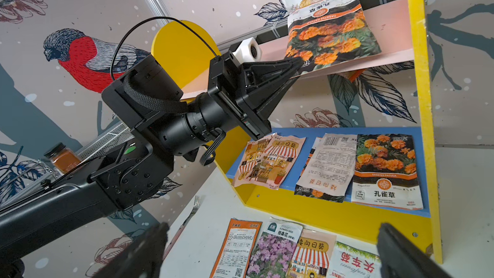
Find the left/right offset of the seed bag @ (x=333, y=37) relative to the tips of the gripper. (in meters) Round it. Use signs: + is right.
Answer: +0.08
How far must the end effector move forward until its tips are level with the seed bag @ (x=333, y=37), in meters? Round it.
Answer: 0.23
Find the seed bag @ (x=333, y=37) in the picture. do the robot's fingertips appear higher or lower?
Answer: lower
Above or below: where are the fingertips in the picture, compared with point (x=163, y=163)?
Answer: below
